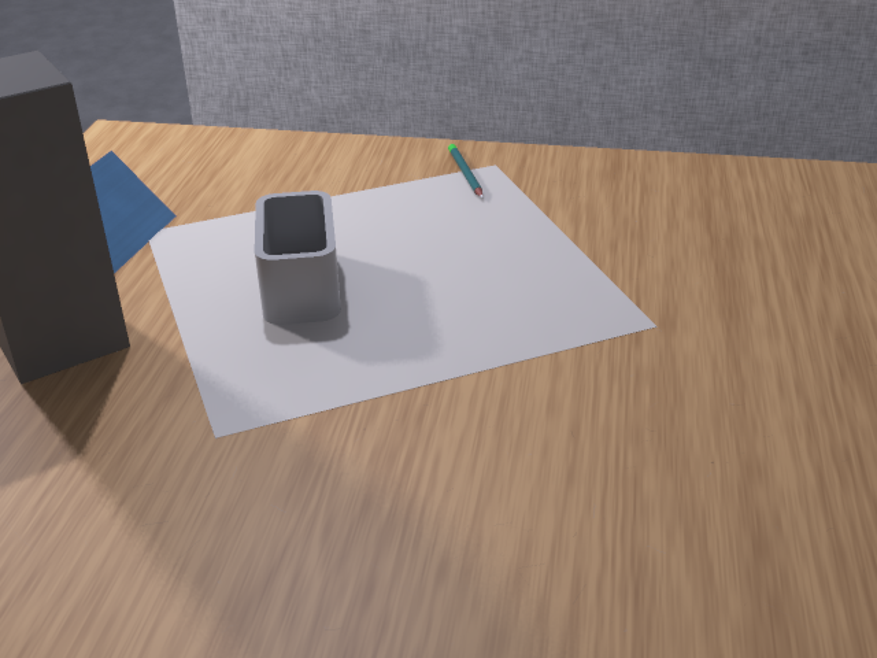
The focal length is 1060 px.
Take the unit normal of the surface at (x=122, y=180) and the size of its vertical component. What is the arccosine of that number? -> Roughly 46 deg
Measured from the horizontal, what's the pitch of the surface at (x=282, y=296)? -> Roughly 90 deg
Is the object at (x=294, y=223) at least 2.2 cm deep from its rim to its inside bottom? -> Yes
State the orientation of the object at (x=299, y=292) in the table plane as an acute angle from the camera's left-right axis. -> Roughly 83 deg
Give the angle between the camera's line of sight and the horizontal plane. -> Roughly 35 deg
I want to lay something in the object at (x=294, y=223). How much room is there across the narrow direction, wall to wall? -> Roughly 4.3 cm
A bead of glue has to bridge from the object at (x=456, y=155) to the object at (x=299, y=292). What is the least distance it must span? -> Roughly 14.2 cm
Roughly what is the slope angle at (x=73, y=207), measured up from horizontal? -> Roughly 90 deg
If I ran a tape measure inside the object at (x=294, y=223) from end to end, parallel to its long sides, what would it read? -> Roughly 8.3 cm
